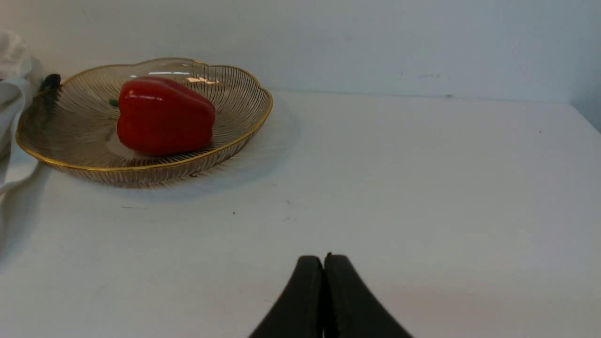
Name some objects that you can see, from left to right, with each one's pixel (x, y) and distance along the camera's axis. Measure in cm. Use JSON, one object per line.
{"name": "white cloth", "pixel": [19, 84], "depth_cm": 41.0}
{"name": "gold-rimmed glass bowl", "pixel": [70, 128], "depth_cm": 45.4}
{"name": "red bell pepper", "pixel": [158, 116], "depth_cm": 39.0}

